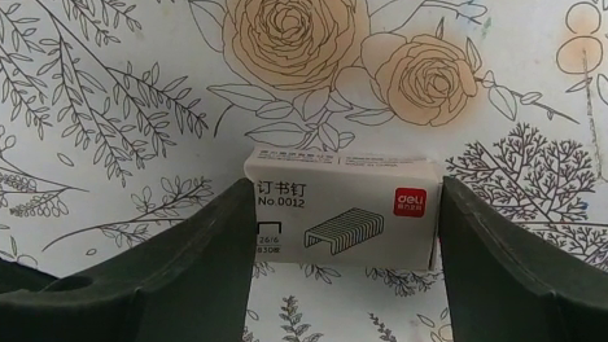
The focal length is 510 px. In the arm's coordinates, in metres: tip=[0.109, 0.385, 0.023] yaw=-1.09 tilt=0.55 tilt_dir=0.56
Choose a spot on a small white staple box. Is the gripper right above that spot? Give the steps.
Small white staple box: pixel (329, 207)
Where the gripper would land: (349, 191)
Offset right in the picture ≈ -0.005 m
Offset up in the picture ≈ -0.001 m
Picture right, in the arm's axes = (cos(yaw), sin(yaw)) = (cos(-1.09), sin(-1.09)) = (0.462, -0.887)
Picture up, in the arm's axes = (-sin(yaw), cos(yaw)) = (0.887, 0.462)
Move = offset right × picture right + offset up × picture up = -0.005 × (0.462, -0.887) + (-0.001) × (0.887, 0.462) = (-0.003, 0.004) m
Target = tip + move = (0.109, 0.385) + (-0.003, 0.004) = (0.106, 0.389) m
Length of the move = √((-0.003)² + 0.004²) = 0.005 m
Lined up (within 0.02 m)? 0.005 < 0.02, so yes
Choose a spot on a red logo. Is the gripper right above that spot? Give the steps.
Red logo: pixel (410, 198)
Where the gripper would land: (349, 191)
Offset right in the picture ≈ 0.017 m
Offset up in the picture ≈ 0.002 m
Picture right, in the arm's axes = (cos(yaw), sin(yaw)) = (cos(-1.09), sin(-1.09)) = (0.462, -0.887)
Picture up, in the arm's axes = (-sin(yaw), cos(yaw)) = (0.887, 0.462)
Move = offset right × picture right + offset up × picture up = 0.017 × (0.462, -0.887) + 0.002 × (0.887, 0.462) = (0.010, -0.014) m
Target = tip + move = (0.109, 0.385) + (0.010, -0.014) = (0.119, 0.371) m
Length of the move = √(0.010² + (-0.014)²) = 0.017 m
Lined up (within 0.02 m)? 0.017 < 0.02, so yes
